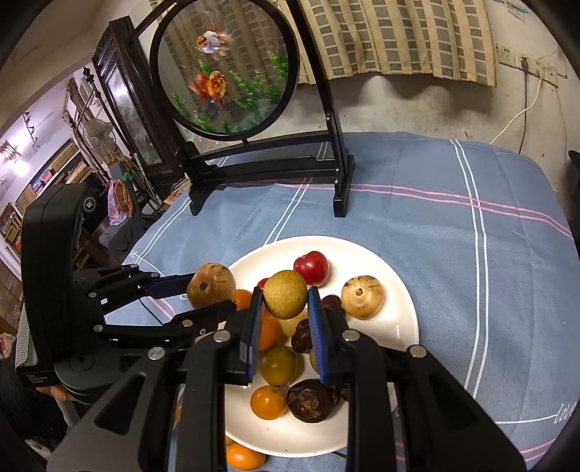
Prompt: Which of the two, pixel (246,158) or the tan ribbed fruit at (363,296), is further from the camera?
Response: Pixel (246,158).

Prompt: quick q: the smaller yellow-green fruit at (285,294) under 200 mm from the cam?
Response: Yep.

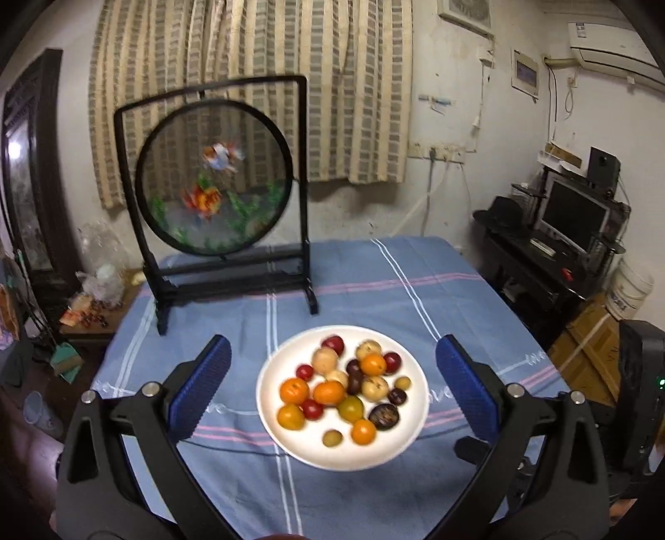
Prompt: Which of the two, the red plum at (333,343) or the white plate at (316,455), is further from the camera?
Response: The red plum.

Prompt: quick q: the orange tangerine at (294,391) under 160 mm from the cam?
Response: Nope.

